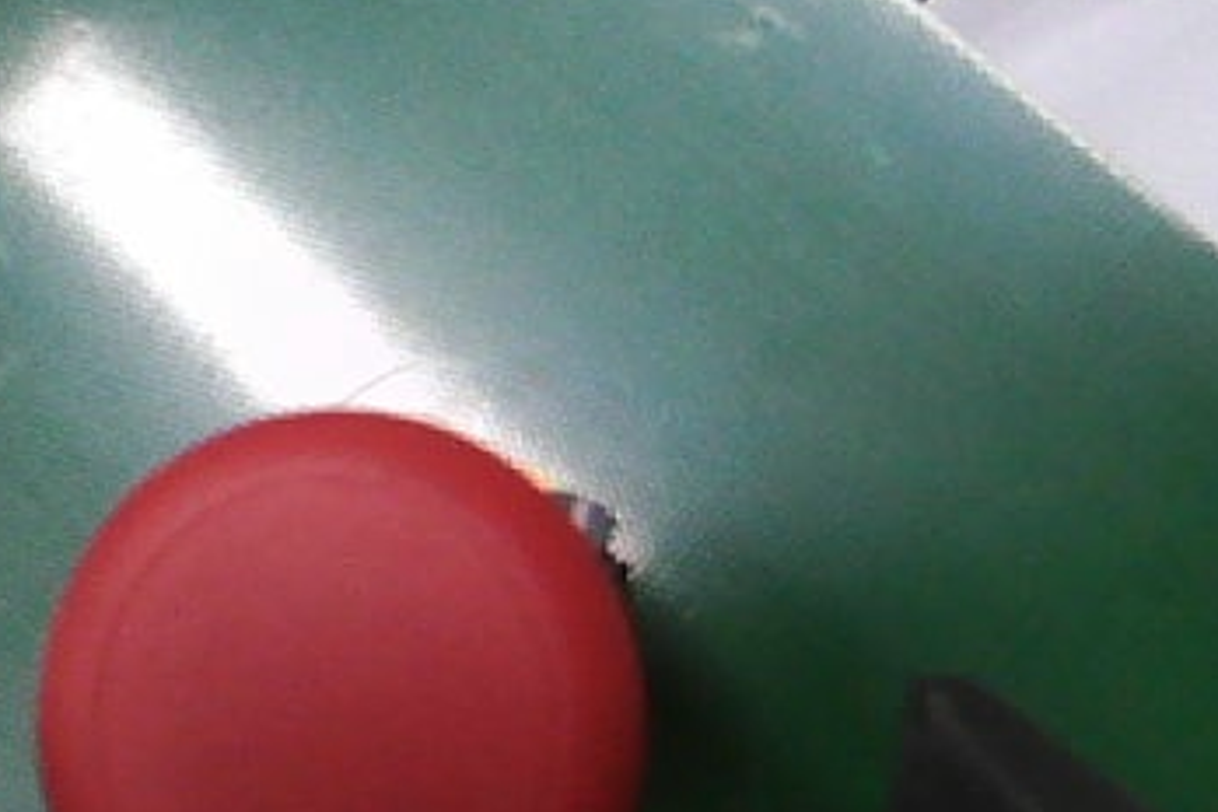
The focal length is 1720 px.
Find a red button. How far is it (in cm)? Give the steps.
Pixel: (341, 680)
Endpoints: (40, 726), (642, 726)
Size in the image = 642 - 40 = 602 px
Real size: about 4.2 cm
Distance = focal length * real size / size in the image = 1720 * 4.2 / 602 = 12.0 cm
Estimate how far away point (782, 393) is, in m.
0.179
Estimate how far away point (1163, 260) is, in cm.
17.6
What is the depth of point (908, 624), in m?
0.173
